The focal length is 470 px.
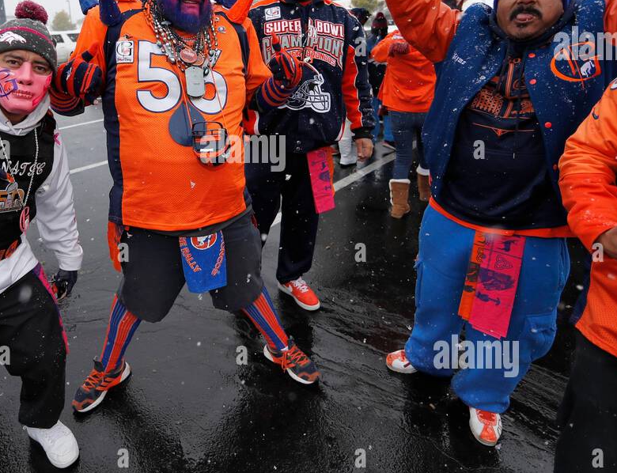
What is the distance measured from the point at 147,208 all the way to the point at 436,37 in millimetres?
1555

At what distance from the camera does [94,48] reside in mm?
1892

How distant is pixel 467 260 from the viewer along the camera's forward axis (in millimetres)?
2372

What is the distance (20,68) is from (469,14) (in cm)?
196

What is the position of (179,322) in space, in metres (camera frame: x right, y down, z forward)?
(-0.89, 0.58, 3.23)

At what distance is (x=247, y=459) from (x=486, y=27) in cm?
225

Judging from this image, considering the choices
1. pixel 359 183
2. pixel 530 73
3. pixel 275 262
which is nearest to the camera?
pixel 530 73

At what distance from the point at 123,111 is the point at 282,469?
5.72 feet

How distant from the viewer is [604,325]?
63.9 inches

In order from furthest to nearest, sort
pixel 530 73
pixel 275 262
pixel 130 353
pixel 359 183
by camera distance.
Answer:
pixel 359 183, pixel 275 262, pixel 130 353, pixel 530 73

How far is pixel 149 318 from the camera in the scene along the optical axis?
221 cm

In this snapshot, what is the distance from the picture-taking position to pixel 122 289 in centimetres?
223

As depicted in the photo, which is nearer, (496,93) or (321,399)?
(496,93)

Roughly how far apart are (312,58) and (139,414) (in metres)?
2.32

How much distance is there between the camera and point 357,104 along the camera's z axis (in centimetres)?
345

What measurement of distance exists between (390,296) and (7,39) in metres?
3.04

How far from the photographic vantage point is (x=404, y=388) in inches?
112

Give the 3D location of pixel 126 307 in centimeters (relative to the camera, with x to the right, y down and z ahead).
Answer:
(-89, 34, 224)

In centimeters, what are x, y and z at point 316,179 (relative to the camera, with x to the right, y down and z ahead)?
(4, -39, 319)

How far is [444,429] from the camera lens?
2.58 meters

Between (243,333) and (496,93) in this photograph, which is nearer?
(496,93)

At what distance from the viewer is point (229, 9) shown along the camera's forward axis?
91.8 inches

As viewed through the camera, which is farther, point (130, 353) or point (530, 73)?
point (130, 353)
